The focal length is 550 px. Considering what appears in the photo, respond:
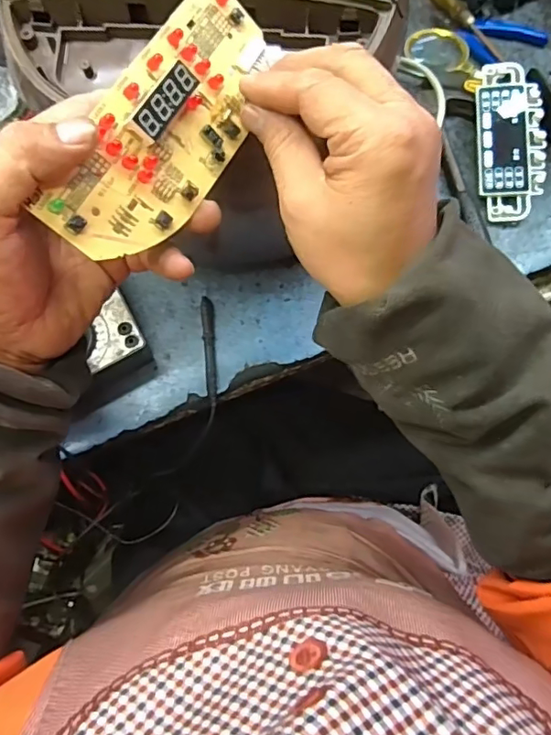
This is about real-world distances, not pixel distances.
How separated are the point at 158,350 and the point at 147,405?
5.0cm

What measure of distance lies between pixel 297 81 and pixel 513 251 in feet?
1.122

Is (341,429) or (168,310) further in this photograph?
(341,429)

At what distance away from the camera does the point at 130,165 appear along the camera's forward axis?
24.2 centimetres

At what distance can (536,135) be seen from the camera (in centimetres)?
50.5

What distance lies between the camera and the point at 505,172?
0.506 metres

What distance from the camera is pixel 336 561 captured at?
39.2cm

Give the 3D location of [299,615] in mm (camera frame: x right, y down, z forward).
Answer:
(11, 116, 268)

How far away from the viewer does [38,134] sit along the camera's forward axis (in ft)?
0.678

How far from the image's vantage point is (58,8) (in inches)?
11.79

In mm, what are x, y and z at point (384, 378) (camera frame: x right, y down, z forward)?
(57, 4, 285)

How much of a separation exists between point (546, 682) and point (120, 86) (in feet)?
1.126

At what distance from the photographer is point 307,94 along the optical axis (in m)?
0.233

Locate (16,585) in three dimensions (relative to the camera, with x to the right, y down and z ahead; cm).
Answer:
(-14.7, 12.2, 32.1)

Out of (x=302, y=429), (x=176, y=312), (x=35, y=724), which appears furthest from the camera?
(x=302, y=429)

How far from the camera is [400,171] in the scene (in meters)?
0.227

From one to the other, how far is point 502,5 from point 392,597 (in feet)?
2.176

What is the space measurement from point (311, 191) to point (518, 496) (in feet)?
0.615

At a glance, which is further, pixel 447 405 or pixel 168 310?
pixel 168 310

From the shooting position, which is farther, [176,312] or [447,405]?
[176,312]

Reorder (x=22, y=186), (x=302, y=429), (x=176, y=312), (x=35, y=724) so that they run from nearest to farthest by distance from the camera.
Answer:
(x=22, y=186)
(x=35, y=724)
(x=176, y=312)
(x=302, y=429)

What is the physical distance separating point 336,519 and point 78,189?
322mm

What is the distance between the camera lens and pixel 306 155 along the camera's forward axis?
0.835 feet
